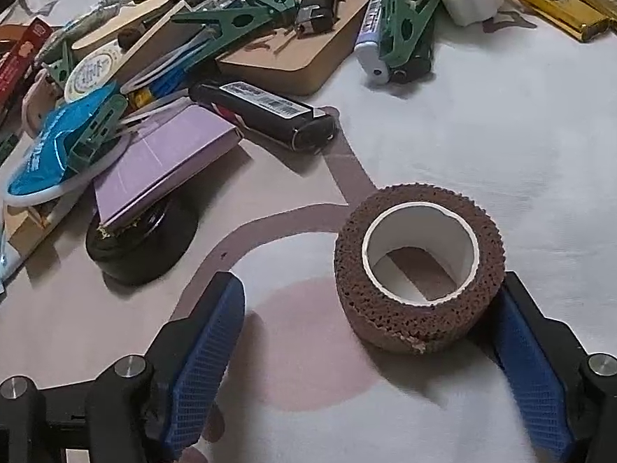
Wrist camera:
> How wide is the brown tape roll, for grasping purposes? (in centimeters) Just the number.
4
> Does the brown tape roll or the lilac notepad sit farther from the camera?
lilac notepad
